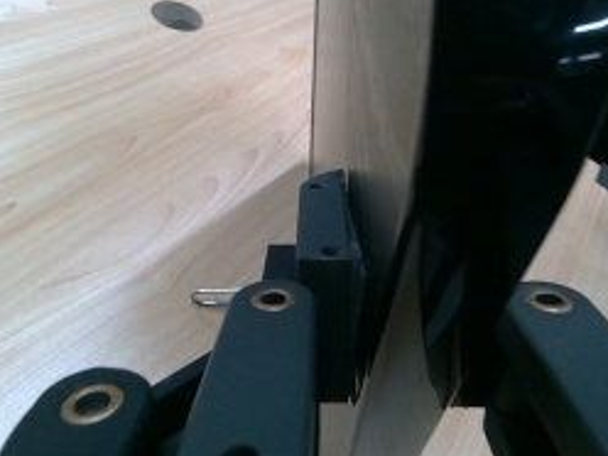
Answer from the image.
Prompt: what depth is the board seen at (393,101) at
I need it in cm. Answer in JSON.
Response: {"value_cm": 6.4}

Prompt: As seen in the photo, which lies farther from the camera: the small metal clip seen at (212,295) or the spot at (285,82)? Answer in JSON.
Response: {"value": "spot at (285,82)"}

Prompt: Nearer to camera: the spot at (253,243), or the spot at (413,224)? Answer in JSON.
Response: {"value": "spot at (413,224)"}

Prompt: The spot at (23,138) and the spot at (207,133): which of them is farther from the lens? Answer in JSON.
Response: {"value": "spot at (207,133)"}

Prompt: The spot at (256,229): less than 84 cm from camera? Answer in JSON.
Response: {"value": true}

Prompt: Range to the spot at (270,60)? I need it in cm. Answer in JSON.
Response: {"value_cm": 51.0}

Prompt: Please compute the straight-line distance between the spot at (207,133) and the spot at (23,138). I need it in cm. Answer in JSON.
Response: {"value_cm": 12.8}

